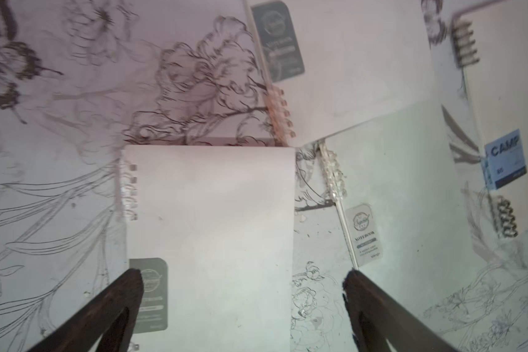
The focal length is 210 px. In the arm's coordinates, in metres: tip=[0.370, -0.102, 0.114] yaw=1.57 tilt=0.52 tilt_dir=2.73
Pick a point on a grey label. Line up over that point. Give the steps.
Grey label: at (152, 318)
Going straight down, the gripper lands at: (221, 223)
Gap right in the image ≈ -0.060 m
Gap up in the image ≈ -0.077 m
Image right, in the arm's axes = (cos(yaw), sin(yaw)) = (cos(1.57), sin(1.57)) = (0.001, 1.000)
Image up, in the arm's axes = (-sin(yaw), cos(yaw)) = (-1.000, 0.001)
Move = gap right · image right + gap up · image up = -0.060 · (0.001, 1.000) + (-0.077) · (-1.000, 0.001) = (0.077, -0.060) m
Target = tip + move = (0.370, -0.102) + (0.077, -0.060) = (0.447, -0.162) m
Length of the move = √(0.077² + (-0.060)²) = 0.098 m
Lined up already (within 0.02 m)? 0.098 ≥ 0.02, so no
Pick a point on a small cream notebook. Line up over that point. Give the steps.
Small cream notebook: at (208, 200)
Going straight down, the gripper lands at: (221, 223)
Gap right in the image ≈ -0.012 m
Gap up in the image ≈ 0.019 m
Image right, in the arm's axes = (cos(yaw), sin(yaw)) = (cos(1.57), sin(1.57)) = (0.001, 1.000)
Image up, in the arm's axes = (-sin(yaw), cos(yaw)) = (-1.000, 0.001)
Move = gap right · image right + gap up · image up = -0.012 · (0.001, 1.000) + 0.019 · (-1.000, 0.001) = (-0.019, -0.012) m
Target = tip + move = (0.370, -0.102) + (-0.019, -0.012) = (0.351, -0.114) m
Length of the move = √((-0.019)² + (-0.012)²) = 0.022 m
Lined up already (within 0.02 m)? 0.022 ≥ 0.02, so no
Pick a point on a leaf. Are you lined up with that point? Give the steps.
Leaf: at (7, 271)
Going straight down, the gripper lands at: (221, 223)
Gap right in the image ≈ -0.165 m
Gap up in the image ≈ -0.027 m
Image right, in the arm's axes = (cos(yaw), sin(yaw)) = (cos(1.57), sin(1.57)) = (0.001, 1.000)
Image up, in the arm's axes = (-sin(yaw), cos(yaw)) = (-1.000, 0.001)
Move = gap right · image right + gap up · image up = -0.165 · (0.001, 1.000) + (-0.027) · (-1.000, 0.001) = (0.027, -0.165) m
Target = tip + move = (0.370, -0.102) + (0.027, -0.165) = (0.397, -0.267) m
Length of the move = √(0.027² + (-0.165)²) = 0.167 m
Lined up (within 0.02 m)? 0.167 ≥ 0.02, so no
